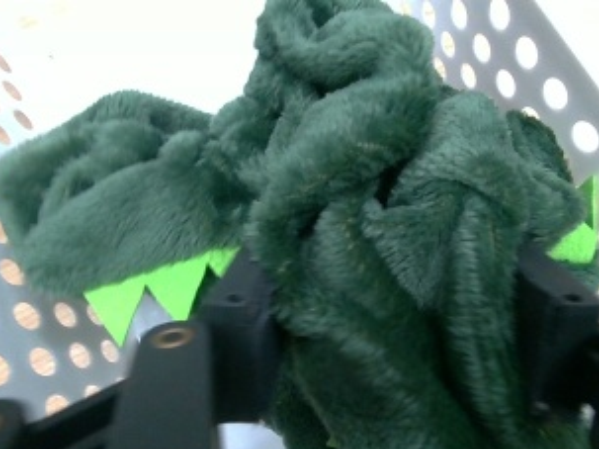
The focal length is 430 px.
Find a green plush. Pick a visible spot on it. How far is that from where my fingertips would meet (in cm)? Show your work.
Where the fingertips would meet: at (374, 266), depth ≈ 11.4 cm
Green plush: at (362, 171), depth ≈ 8.3 cm
Forward = object depth − fingertip depth = 8.3 − 11.4 = -3.1 cm
Right of the fingertips ≈ -0.5 cm
Down from the fingertips ≈ -2.0 cm
Distance = √(forward² + right² + down²) = √((-3.1)² + (-0.5)² + (-2.0)²) = 3.7 cm
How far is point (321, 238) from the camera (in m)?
0.083
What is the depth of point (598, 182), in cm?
11.5
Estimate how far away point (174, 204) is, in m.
0.100
